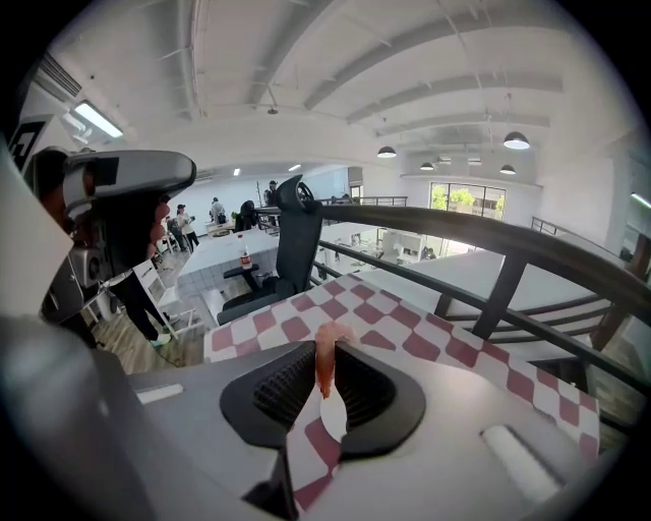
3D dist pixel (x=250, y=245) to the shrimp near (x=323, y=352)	1279 millimeters
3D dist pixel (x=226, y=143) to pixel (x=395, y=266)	4305 millimeters
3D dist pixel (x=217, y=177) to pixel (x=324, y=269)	4962 millimeters
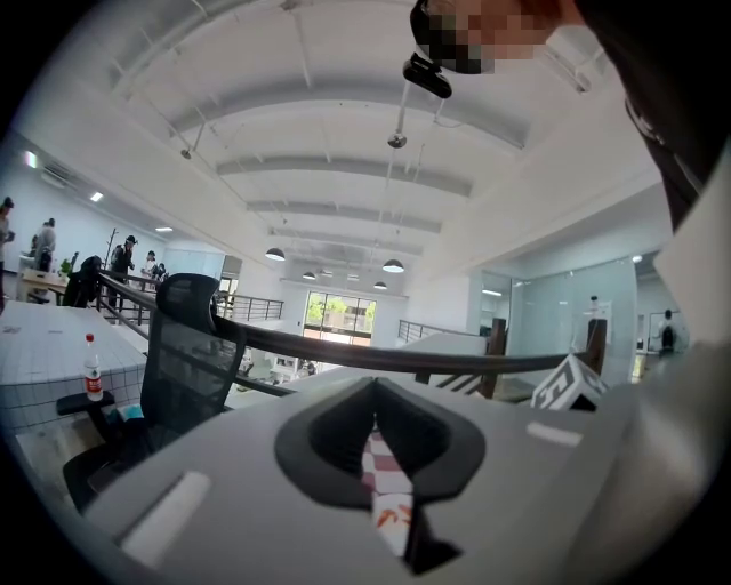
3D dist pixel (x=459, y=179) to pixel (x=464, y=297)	2308 millimeters
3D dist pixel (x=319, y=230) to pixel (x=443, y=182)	3573 millimeters
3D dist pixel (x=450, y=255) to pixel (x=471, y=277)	799 millimeters
